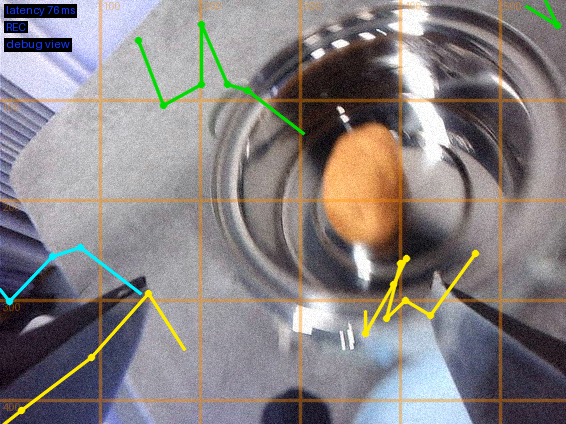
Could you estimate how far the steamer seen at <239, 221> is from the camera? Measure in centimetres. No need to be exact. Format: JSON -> {"value_cm": 29}
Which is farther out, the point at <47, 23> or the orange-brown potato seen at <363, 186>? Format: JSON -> {"value": "point at <47, 23>"}
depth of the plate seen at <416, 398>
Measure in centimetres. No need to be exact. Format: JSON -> {"value_cm": 30}
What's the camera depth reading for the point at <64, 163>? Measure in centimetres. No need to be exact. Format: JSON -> {"value_cm": 61}
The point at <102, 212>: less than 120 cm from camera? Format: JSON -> {"value": true}
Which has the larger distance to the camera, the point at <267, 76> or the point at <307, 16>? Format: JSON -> {"value": "point at <307, 16>"}
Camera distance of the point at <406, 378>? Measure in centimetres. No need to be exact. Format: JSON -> {"value_cm": 30}
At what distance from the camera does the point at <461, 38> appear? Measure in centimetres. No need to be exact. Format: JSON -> {"value_cm": 27}
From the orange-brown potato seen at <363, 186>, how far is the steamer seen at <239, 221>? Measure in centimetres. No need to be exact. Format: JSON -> {"value_cm": 9}
